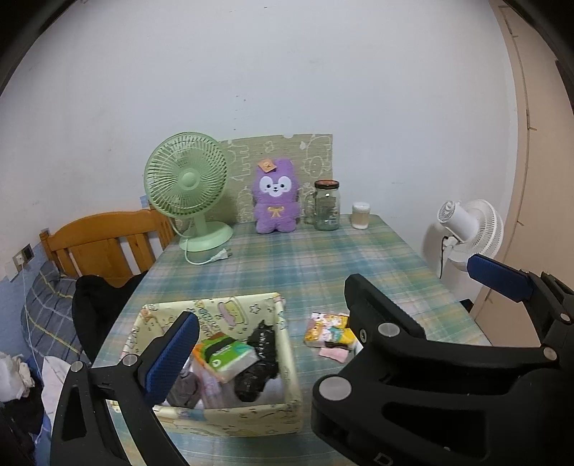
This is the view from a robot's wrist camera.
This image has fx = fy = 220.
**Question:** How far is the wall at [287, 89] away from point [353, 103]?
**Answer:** The wall at [287, 89] and point [353, 103] are 21.4 cm apart.

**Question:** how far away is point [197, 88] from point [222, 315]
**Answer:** The segment joining point [222, 315] and point [197, 88] has a length of 66.1 cm.

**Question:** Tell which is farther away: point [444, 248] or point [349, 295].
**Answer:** Of the pair point [444, 248] and point [349, 295], the one farther out is point [444, 248].

